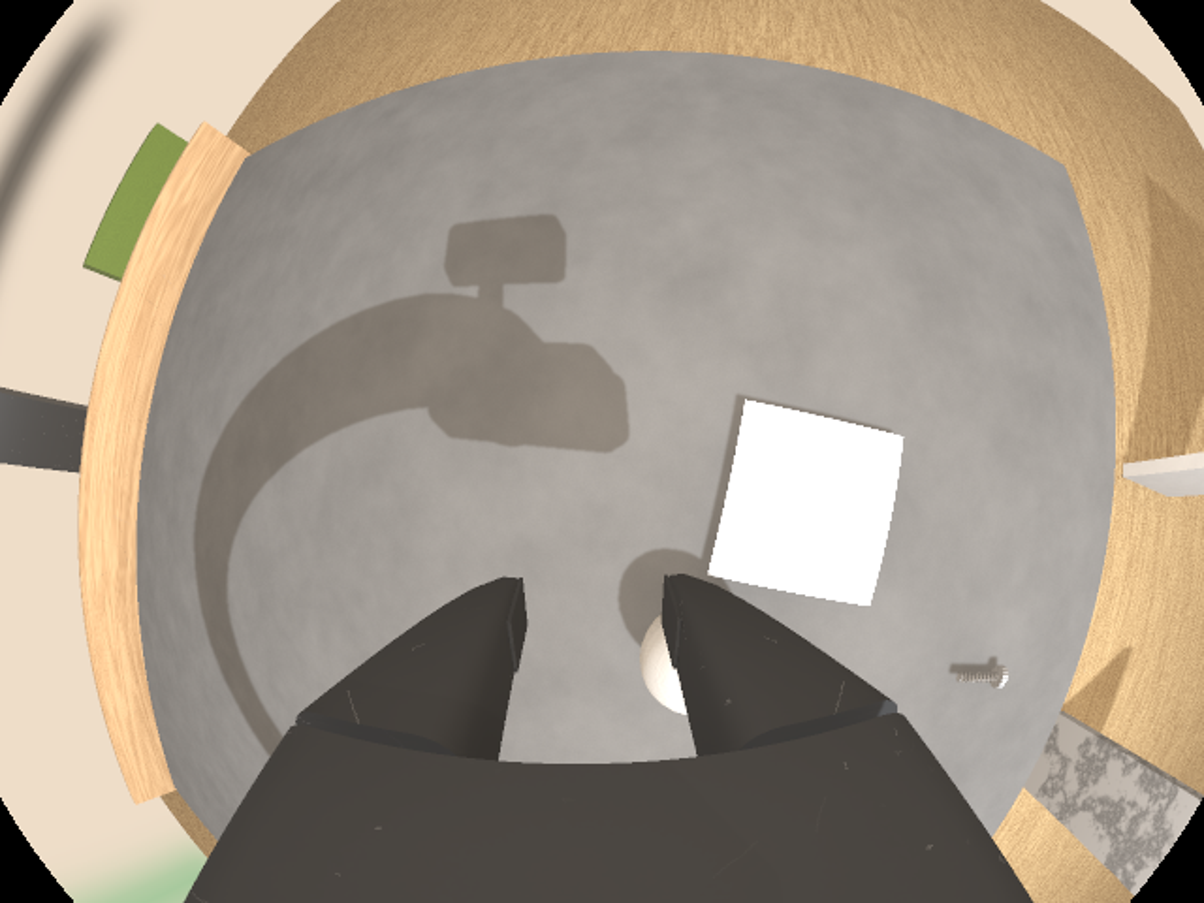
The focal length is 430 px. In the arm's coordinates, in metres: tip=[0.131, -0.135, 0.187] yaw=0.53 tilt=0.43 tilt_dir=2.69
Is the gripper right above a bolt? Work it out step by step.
Bolt: pixel (992, 676)
Going straight down, the gripper lands at: (645, 552)
Error right in the image ~ 0.213 m
Error up in the image ~ -0.090 m
Image right, in the arm's axes = (cos(yaw), sin(yaw)) = (cos(0.53), sin(0.53)) = (0.863, 0.506)
Image up, in the arm's axes = (-sin(yaw), cos(yaw)) = (-0.506, 0.863)
Move = error right * image right + error up * image up = 0.213 * (0.863, 0.506) + (-0.090) * (-0.506, 0.863) = (0.229, 0.030) m
Target = tip + move = (0.131, -0.135) + (0.229, 0.030) = (0.360, -0.105) m
Distance to move = sqrt(0.229**2 + 0.030**2) = 0.231 m
Lined up (within 0.02 m)? 0.231 >= 0.02, so no
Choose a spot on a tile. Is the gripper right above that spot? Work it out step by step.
Tile: pixel (807, 505)
Going straight down, the gripper lands at: (645, 552)
Error right in the image ~ 0.083 m
Error up in the image ~ 0.022 m
Image right, in the arm's axes = (cos(yaw), sin(yaw)) = (cos(0.53), sin(0.53)) = (0.863, 0.506)
Image up, in the arm's axes = (-sin(yaw), cos(yaw)) = (-0.506, 0.863)
Move = error right * image right + error up * image up = 0.083 * (0.863, 0.506) + 0.022 * (-0.506, 0.863) = (0.060, 0.061) m
Target = tip + move = (0.131, -0.135) + (0.060, 0.061) = (0.191, -0.074) m
Distance to move = sqrt(0.060**2 + 0.061**2) = 0.086 m
Lined up (within 0.02 m)? 0.086 >= 0.02, so no
